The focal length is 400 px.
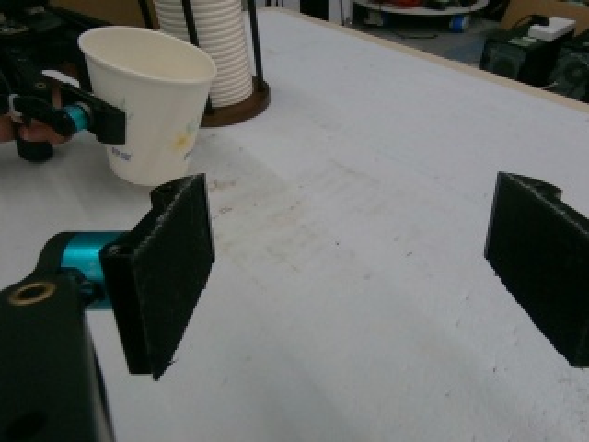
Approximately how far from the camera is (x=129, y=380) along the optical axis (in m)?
0.191

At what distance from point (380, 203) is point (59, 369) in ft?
0.809

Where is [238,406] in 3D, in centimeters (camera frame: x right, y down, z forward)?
(-2.5, 8.2, 17.8)

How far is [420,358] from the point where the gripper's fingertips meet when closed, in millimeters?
109

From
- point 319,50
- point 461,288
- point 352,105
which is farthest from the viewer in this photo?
point 319,50

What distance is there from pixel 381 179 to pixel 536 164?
12.7 cm

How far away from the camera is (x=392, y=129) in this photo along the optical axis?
1.171 feet

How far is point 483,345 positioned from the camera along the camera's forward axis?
193 millimetres

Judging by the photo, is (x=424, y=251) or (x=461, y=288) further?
(x=424, y=251)

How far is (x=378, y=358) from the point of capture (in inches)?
7.53

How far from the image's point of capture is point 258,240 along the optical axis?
25.7 cm

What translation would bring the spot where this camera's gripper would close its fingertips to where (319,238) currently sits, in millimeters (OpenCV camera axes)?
(1, 5, 144)

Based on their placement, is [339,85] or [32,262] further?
[339,85]

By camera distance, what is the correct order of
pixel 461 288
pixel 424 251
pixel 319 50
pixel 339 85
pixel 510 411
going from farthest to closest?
pixel 319 50, pixel 339 85, pixel 424 251, pixel 461 288, pixel 510 411

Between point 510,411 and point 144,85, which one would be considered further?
point 144,85

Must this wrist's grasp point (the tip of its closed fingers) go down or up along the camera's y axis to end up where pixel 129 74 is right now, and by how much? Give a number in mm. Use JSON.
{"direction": "up", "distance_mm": 87}

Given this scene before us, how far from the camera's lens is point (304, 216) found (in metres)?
0.272

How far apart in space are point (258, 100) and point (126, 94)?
174 millimetres

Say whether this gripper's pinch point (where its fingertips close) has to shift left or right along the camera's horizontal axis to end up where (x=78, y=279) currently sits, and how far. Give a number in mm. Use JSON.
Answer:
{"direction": "left", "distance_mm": 57}

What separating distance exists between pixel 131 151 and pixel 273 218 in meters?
0.098

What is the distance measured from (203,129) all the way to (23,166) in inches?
5.76

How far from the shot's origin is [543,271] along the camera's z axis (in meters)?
0.085

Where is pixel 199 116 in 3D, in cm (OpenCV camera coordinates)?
(-6.2, -6.8, 26.7)

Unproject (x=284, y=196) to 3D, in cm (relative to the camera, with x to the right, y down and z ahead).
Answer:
(-0.7, -1.8, 29.0)

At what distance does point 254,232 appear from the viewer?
0.862ft

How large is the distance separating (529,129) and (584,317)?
1.091ft

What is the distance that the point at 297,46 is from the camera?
0.536 meters
